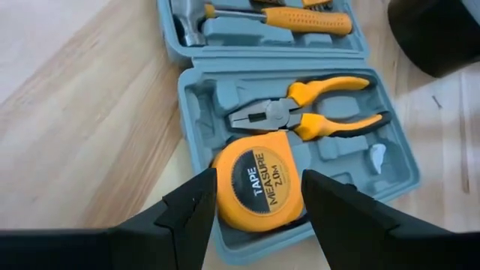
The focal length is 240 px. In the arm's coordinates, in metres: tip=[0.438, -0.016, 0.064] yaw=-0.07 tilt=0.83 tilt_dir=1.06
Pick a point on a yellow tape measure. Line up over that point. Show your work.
Yellow tape measure: pixel (259, 187)
Where the gripper would land: (231, 192)
Offset right in the picture ≈ 0.017 m
Offset up in the picture ≈ 0.004 m
Picture right, in the arm's axes = (cos(yaw), sin(yaw)) = (cos(-0.07), sin(-0.07)) = (0.998, -0.070)
Picture up, in the arm's axes = (-sin(yaw), cos(yaw)) = (0.070, 0.998)
Move = offset right * picture right + offset up * picture up = 0.017 * (0.998, -0.070) + 0.004 * (0.070, 0.998) = (0.017, 0.003) m
Goal = tip + move = (0.438, -0.016) + (0.017, 0.003) = (0.455, -0.013) m
Length of the move = sqrt(0.017^2 + 0.003^2) = 0.017 m
Already lined up (within 0.02 m)? 0.017 < 0.02, so yes
